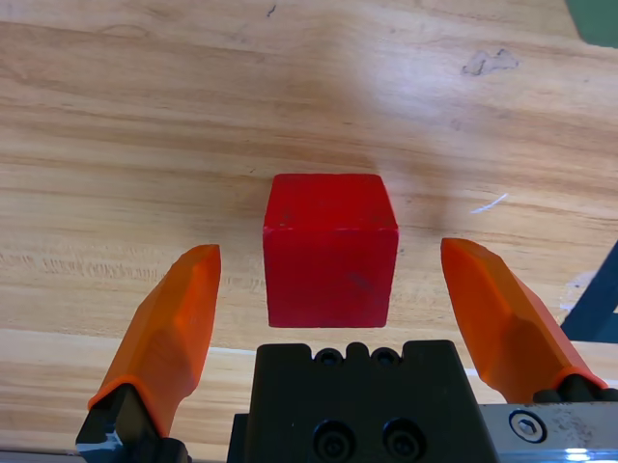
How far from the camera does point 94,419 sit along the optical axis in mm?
73

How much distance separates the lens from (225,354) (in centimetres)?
19.6

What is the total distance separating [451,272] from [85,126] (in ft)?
0.458

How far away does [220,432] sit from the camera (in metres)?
0.235

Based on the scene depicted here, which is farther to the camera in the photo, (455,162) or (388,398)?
(455,162)

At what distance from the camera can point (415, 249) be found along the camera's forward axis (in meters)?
0.161

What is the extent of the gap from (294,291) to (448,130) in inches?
3.10

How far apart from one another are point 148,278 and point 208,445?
137 millimetres

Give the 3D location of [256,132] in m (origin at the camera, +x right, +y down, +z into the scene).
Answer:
(-0.018, -0.036, 0.135)

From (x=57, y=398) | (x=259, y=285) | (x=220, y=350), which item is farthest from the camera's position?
(x=57, y=398)

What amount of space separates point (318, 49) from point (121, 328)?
0.517 feet

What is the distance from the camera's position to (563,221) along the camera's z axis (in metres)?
0.153

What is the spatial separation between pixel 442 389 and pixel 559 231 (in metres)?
0.121

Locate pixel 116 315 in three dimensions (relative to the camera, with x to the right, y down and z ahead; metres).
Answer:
(-0.093, 0.040, 0.183)

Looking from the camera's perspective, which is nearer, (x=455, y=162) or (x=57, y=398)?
(x=455, y=162)

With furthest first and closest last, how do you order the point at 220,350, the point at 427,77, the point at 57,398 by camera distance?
1. the point at 57,398
2. the point at 220,350
3. the point at 427,77

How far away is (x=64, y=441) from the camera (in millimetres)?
243

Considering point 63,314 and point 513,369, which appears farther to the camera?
point 63,314

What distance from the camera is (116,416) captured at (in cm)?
7.3

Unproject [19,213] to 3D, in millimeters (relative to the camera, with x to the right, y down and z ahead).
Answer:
(-118, -9, 154)

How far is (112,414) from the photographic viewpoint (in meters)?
0.074

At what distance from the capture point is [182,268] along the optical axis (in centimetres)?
11.6

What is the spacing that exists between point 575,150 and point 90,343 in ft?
0.769
